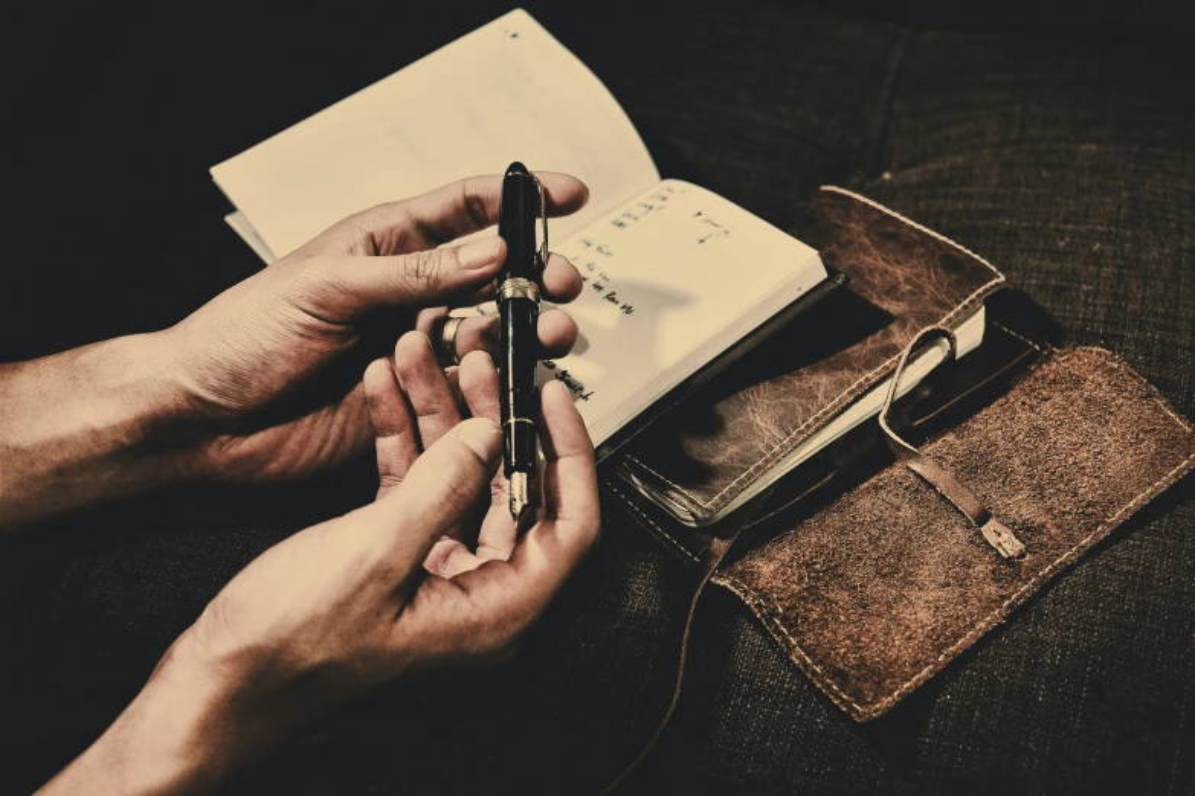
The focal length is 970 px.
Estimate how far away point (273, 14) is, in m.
0.606
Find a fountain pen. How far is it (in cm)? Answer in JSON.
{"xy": [519, 328], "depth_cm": 36.4}
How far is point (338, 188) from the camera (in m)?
0.471
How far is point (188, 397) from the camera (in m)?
0.431
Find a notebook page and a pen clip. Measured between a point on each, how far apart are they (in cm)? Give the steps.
Notebook page: at (444, 134), depth ≈ 48.2 cm
Pen clip: at (542, 223), depth ≈ 40.6 cm
Offset across the image ≈ 7.8 cm
Depth offset = 48.2 - 40.6 = 7.6 cm
Distance = √(offset across the image² + depth offset²) = √(7.8² + 7.6²) = 10.9 cm
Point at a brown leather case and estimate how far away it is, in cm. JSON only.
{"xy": [811, 359], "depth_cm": 42.0}
